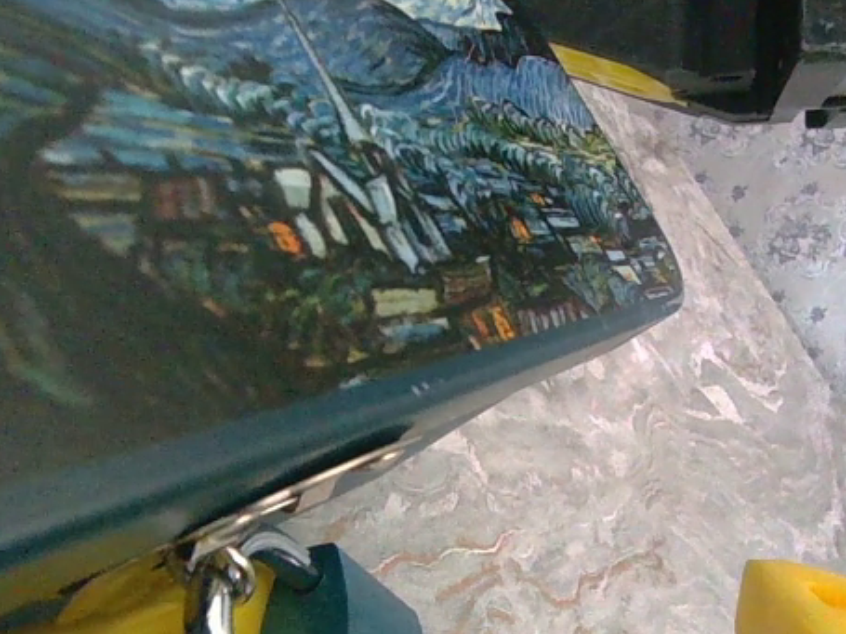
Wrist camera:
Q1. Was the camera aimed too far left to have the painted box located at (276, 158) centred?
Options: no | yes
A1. no

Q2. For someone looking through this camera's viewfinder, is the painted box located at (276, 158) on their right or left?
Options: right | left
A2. left

